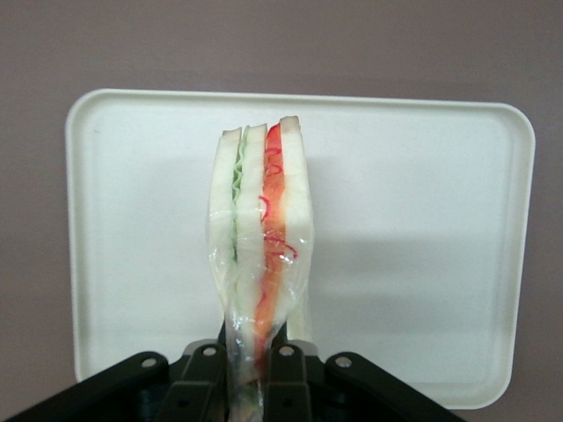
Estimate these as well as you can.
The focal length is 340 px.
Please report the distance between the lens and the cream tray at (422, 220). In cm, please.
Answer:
29.3
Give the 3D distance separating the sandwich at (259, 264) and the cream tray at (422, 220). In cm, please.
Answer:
20.5
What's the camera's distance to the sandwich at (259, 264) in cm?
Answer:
13.4
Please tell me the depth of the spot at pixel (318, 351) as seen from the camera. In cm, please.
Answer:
30.2
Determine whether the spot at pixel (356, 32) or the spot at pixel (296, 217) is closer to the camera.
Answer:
spot at pixel (296, 217)
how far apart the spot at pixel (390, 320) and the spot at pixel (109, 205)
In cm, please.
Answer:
26.1
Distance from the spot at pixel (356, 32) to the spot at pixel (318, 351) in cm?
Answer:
27.3
